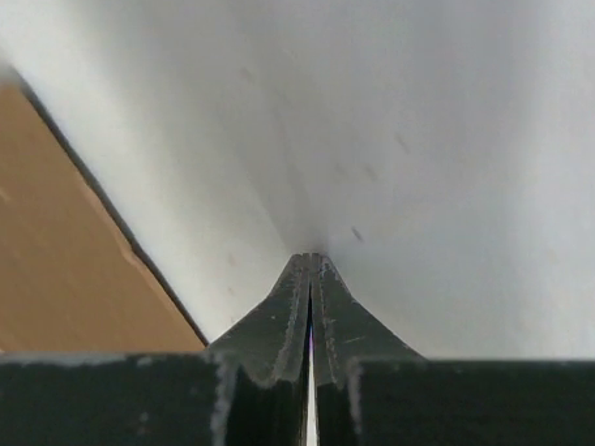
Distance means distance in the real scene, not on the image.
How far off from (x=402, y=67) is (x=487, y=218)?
42 mm

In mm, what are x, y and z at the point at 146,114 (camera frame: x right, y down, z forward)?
(-43, -32, 147)

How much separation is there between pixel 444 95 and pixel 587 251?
0.166 ft

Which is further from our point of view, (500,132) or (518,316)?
(518,316)

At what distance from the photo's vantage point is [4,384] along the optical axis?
0.034 meters

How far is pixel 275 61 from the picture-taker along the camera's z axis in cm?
12.1

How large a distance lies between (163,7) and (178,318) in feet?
0.370

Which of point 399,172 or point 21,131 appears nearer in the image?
point 399,172

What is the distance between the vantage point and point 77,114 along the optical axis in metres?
0.153

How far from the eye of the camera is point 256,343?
3.31 inches

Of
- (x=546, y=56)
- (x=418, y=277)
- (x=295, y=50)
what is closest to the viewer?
(x=546, y=56)

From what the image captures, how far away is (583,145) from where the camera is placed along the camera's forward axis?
104 millimetres

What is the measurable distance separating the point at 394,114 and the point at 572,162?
0.040m

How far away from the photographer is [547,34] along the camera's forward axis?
0.313 ft

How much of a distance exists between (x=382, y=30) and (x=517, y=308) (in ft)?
0.264

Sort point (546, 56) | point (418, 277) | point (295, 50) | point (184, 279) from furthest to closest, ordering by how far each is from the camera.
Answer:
point (184, 279)
point (418, 277)
point (295, 50)
point (546, 56)

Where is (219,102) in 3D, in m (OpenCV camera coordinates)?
(-0.021, -0.032, 0.135)

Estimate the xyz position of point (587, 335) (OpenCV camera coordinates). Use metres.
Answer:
(0.076, 0.030, 0.131)

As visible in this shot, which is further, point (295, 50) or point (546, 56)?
point (295, 50)

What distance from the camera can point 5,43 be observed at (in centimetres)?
15.1

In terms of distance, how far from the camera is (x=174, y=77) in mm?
136

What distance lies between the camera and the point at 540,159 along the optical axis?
11.0cm
